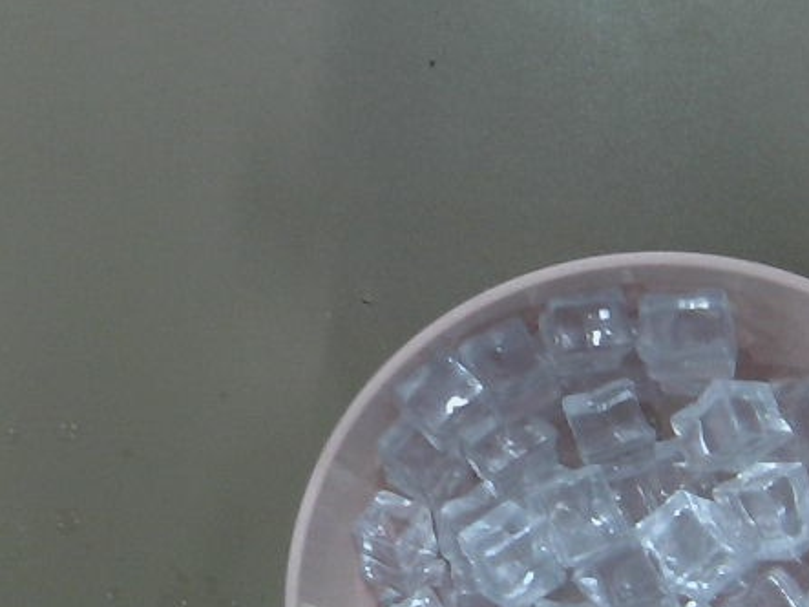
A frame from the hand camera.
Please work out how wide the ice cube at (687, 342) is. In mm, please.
26 mm
